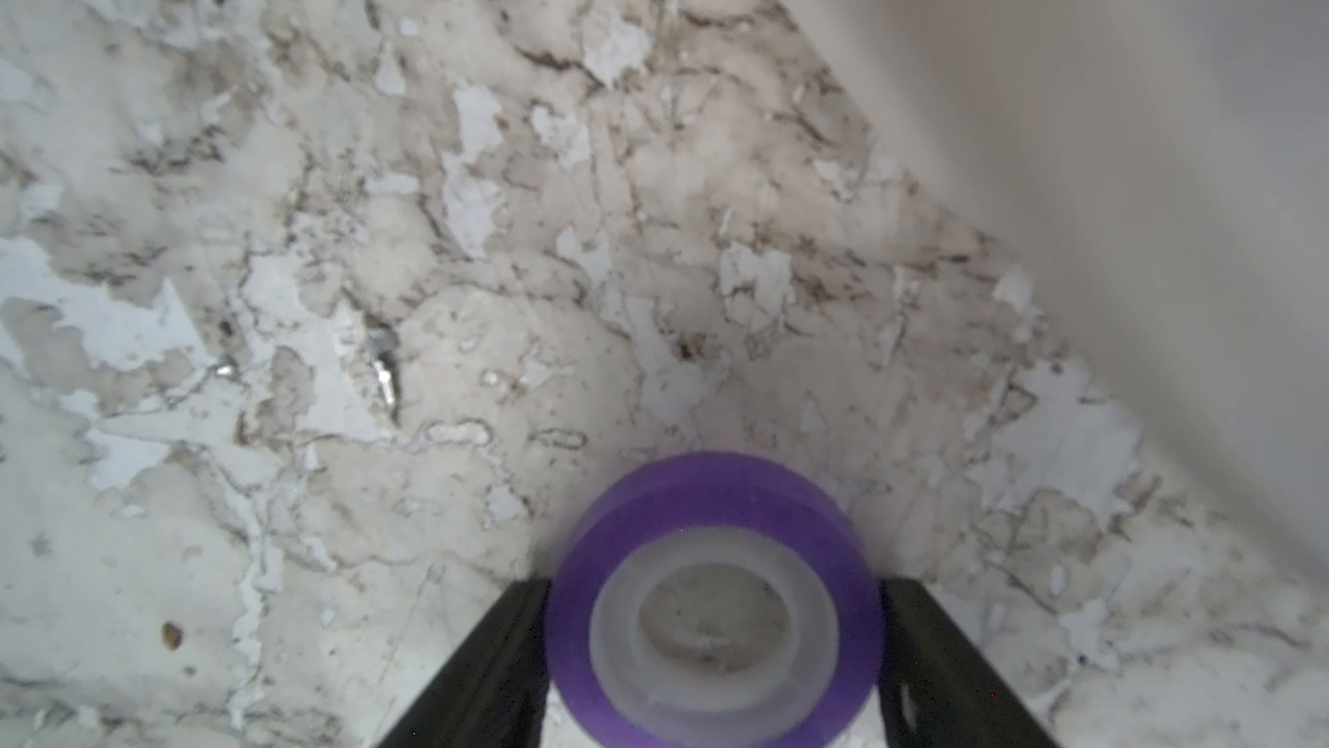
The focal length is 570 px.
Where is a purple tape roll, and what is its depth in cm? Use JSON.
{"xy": [686, 494], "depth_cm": 8.6}
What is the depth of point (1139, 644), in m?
0.098
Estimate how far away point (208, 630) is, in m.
0.101
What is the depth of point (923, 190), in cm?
8.1
